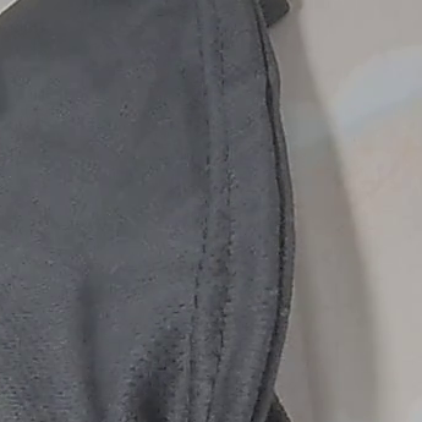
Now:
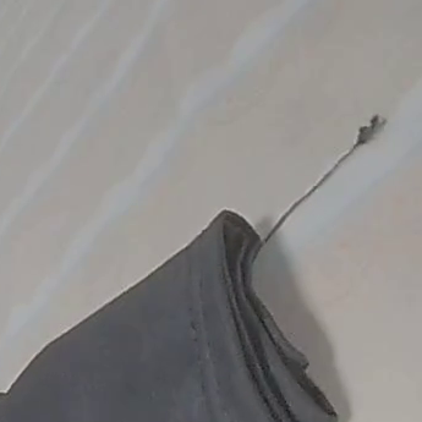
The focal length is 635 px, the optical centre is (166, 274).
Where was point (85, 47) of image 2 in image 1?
out of view
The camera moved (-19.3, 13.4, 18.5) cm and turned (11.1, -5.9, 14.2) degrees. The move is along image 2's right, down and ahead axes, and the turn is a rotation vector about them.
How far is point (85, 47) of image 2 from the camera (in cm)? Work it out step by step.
In image 1: out of view, so can't triangulate
Depth ~ 33.9 cm
